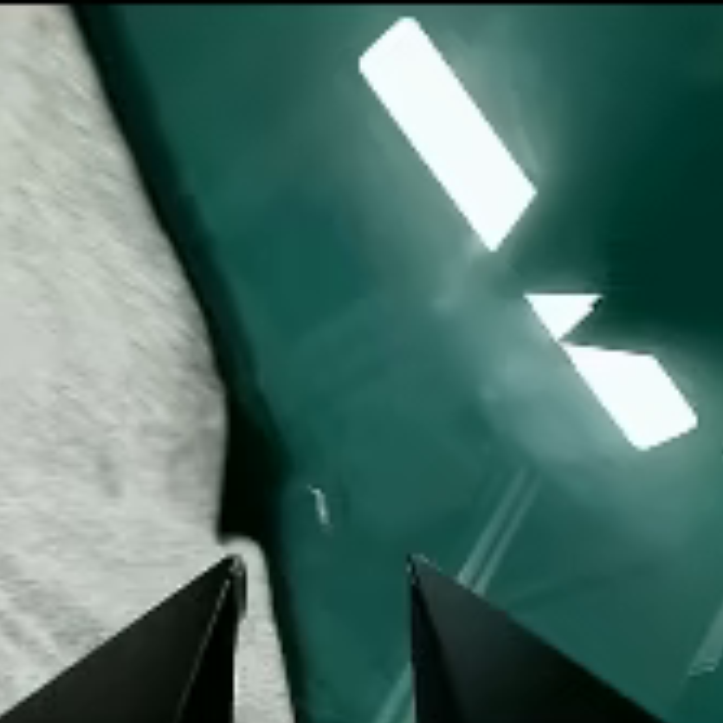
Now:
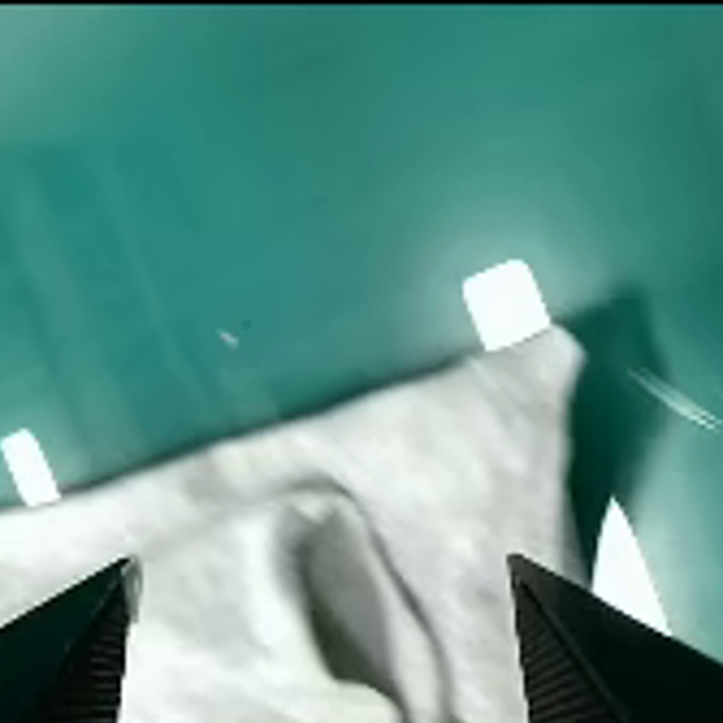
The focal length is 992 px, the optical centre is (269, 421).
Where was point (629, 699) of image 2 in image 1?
on the gripper
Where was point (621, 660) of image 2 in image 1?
on the gripper
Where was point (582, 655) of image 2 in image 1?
on the gripper
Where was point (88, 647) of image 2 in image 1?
on the gripper
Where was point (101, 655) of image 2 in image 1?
on the gripper
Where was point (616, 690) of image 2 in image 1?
on the gripper
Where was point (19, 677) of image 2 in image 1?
on the gripper
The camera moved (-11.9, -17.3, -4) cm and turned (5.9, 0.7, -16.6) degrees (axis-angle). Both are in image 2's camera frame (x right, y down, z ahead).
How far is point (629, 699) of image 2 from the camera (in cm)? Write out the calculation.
Match in image 1: it moves with the camera, so can't triangulate
Depth by eye ≈ 11.5 cm
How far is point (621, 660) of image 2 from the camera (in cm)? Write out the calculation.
Match in image 1: it moves with the camera, so can't triangulate
Depth by eye ≈ 12.0 cm
